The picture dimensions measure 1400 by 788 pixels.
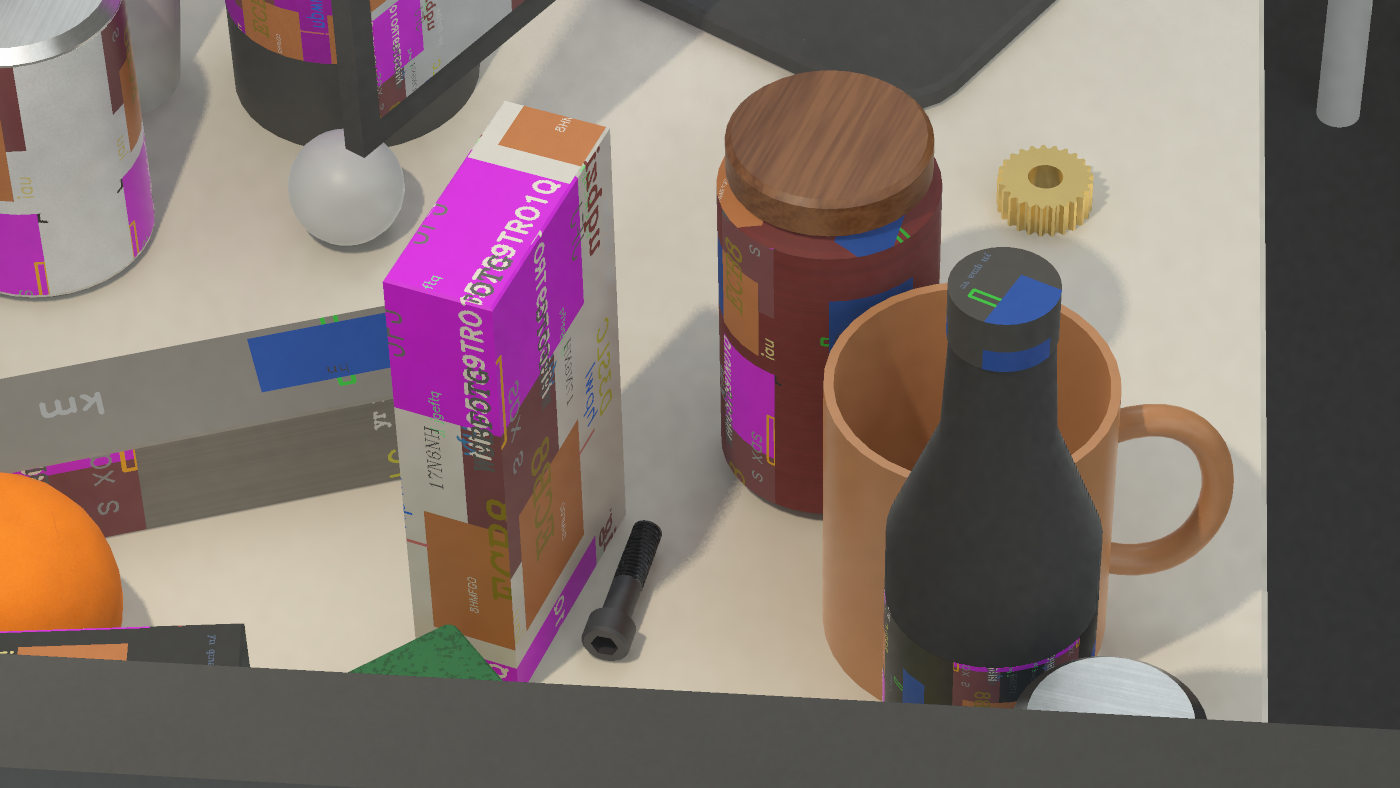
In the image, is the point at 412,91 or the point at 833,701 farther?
the point at 412,91

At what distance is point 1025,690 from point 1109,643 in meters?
0.19

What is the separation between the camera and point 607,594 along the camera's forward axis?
4.515 ft

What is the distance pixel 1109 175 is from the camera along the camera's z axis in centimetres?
152.8

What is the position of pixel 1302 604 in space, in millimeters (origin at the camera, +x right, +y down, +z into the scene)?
(350, 122, 2550)

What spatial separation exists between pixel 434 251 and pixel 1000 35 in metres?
0.37

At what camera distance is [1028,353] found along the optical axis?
1148mm

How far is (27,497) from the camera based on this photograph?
52.09 inches

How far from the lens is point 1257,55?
5.160 ft

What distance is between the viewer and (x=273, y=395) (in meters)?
1.40

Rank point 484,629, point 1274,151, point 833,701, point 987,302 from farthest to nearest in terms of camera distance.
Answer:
1. point 1274,151
2. point 484,629
3. point 987,302
4. point 833,701

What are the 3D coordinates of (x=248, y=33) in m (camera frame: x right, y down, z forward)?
(-0.157, -0.125, 1.526)

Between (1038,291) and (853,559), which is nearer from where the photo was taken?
(1038,291)

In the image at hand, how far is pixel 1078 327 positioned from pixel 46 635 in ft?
1.05

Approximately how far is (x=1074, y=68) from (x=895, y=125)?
0.24 metres

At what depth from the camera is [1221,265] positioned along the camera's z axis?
1.49 meters

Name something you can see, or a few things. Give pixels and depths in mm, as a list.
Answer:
- gear (1044, 190): 1504 mm
- jar (812, 256): 1328 mm

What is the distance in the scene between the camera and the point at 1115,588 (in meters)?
1.39
